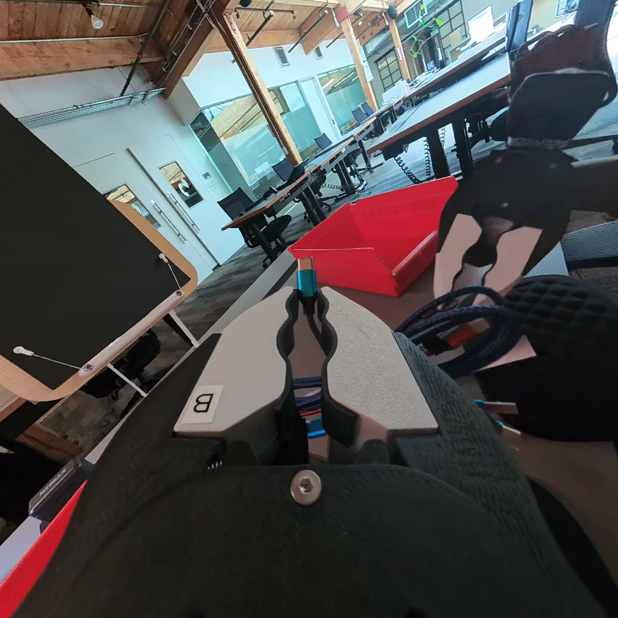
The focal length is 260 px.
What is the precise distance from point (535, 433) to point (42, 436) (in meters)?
2.930

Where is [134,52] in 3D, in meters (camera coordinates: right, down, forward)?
(-2.652, -3.899, 3.938)

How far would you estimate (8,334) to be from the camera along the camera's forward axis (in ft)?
1.255

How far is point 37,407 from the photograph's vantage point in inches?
50.40

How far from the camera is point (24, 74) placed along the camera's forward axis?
3.021 meters

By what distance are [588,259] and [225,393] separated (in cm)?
49.4

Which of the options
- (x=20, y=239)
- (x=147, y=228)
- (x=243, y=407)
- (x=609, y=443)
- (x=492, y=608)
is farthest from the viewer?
(x=147, y=228)

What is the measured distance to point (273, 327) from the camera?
0.346 ft

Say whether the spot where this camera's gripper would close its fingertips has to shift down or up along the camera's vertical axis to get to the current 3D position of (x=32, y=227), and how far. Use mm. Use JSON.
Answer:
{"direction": "up", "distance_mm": 130}

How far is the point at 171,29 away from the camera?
4.008 meters

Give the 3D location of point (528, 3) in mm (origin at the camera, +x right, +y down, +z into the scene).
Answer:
(1861, -2599, 2203)

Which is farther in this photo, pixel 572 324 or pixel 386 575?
pixel 572 324

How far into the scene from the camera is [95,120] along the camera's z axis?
3.980 meters

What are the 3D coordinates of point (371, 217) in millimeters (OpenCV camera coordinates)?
(150, -218, 619)

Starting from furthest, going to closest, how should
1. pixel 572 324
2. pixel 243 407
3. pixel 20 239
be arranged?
1. pixel 20 239
2. pixel 572 324
3. pixel 243 407

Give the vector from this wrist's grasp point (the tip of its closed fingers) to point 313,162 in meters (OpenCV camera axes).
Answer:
(0.059, -2.087, 3.552)

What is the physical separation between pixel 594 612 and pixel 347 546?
0.129 ft

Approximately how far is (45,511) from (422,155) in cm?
497.6

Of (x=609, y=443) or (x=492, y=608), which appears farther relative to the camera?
(x=609, y=443)

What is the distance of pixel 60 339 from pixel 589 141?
279.8cm

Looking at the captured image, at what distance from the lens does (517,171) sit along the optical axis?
22.5 centimetres

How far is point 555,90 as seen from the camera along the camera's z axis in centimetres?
15.3

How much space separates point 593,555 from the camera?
0.142 meters

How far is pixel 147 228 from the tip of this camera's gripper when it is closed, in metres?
0.534

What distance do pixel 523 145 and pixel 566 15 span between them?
5845 millimetres

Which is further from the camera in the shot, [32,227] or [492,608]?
[32,227]

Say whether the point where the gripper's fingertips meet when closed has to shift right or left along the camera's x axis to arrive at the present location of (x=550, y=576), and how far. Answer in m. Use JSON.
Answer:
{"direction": "right", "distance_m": 0.040}
